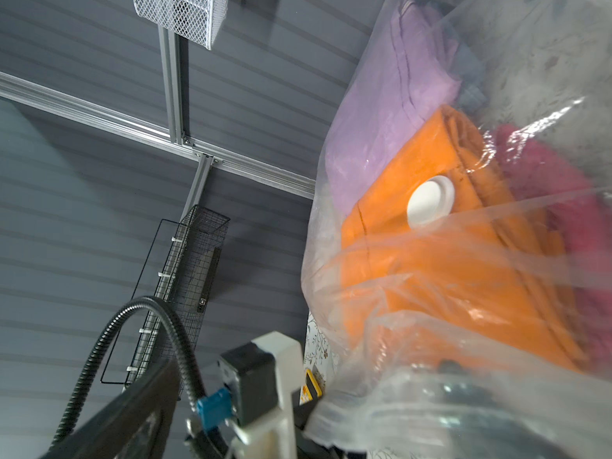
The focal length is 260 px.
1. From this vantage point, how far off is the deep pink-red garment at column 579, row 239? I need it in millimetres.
approximately 185 mm
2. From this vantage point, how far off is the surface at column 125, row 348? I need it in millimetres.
approximately 611 mm
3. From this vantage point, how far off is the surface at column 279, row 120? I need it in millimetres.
approximately 686 mm
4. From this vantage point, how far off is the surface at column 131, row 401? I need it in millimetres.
approximately 74 mm
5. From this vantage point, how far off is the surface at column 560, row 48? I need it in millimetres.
approximately 250 mm
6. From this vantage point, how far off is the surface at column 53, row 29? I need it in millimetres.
approximately 554 mm
